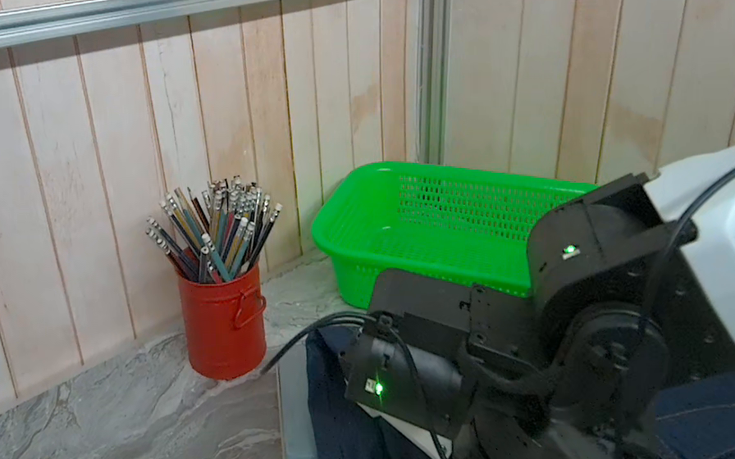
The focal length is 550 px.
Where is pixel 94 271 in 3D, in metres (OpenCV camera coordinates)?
(-0.320, 0.048, 0.613)

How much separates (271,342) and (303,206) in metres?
0.229

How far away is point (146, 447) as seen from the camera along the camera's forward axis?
1.745 ft

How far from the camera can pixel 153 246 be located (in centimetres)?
66.0

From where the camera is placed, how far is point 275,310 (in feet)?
2.297

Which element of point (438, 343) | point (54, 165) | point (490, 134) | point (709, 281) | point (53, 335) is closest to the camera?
point (709, 281)

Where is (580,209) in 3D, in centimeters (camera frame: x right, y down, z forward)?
(10.1, -1.2, 29.5)

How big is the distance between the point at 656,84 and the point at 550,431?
0.722 m

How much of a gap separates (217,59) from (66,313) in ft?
1.090

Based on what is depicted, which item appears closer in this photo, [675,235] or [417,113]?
[675,235]

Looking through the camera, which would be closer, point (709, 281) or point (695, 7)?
point (709, 281)

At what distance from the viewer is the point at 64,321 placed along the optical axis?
605 mm

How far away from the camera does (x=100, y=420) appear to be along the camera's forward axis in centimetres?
55.3

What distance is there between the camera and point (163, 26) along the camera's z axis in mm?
577

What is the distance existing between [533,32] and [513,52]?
0.129 ft

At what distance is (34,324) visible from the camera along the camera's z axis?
582 mm

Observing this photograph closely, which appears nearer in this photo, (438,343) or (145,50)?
(438,343)

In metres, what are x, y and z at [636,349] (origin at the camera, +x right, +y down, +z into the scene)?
(0.099, 0.040, 0.241)

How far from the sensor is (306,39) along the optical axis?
72.6 centimetres

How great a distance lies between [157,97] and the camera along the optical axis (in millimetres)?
604

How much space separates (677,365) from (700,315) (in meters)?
0.021

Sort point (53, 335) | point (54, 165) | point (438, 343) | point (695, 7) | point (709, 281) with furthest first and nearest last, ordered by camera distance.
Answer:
1. point (695, 7)
2. point (53, 335)
3. point (54, 165)
4. point (438, 343)
5. point (709, 281)

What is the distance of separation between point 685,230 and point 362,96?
0.638m
